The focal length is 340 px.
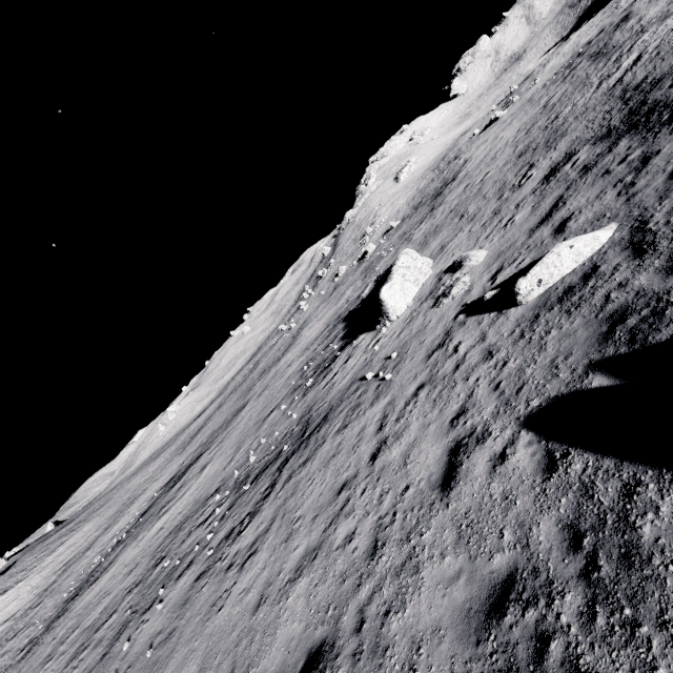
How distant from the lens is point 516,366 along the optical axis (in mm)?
8352

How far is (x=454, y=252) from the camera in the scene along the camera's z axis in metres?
20.4

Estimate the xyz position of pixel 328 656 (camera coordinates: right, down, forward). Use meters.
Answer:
(-0.15, 5.92, 6.22)

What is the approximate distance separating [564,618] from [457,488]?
281 cm

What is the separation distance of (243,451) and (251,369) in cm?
4011

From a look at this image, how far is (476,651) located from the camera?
456 cm

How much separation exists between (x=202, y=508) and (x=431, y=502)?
16.9 m

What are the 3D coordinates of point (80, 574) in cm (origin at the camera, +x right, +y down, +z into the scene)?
(-2435, 2265, 3200)

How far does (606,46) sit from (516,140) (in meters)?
11.6

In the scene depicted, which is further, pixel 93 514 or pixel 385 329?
pixel 93 514

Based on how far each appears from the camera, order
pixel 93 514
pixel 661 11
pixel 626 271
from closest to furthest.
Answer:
pixel 626 271 < pixel 661 11 < pixel 93 514

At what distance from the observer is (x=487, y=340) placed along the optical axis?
403 inches

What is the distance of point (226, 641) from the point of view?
879 cm

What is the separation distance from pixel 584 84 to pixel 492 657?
36828 millimetres

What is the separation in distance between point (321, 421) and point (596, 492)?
38.7ft

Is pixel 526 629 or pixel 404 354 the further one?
pixel 404 354

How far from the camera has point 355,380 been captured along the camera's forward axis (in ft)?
53.4

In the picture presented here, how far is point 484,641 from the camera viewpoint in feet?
15.0

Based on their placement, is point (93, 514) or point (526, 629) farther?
point (93, 514)

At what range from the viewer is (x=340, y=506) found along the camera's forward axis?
9.52 metres

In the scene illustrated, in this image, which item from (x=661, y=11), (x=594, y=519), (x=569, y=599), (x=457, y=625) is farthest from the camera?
(x=661, y=11)

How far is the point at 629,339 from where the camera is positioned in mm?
6395

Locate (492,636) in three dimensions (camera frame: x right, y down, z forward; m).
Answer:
(2.11, 4.06, 4.55)
